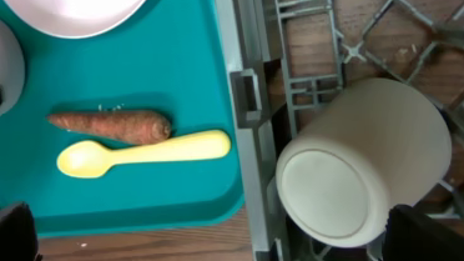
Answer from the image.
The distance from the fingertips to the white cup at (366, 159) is 102 millimetres.
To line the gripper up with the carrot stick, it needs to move 58 millimetres to the left.
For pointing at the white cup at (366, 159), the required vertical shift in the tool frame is down.
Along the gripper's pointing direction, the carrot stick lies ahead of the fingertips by 197 millimetres.
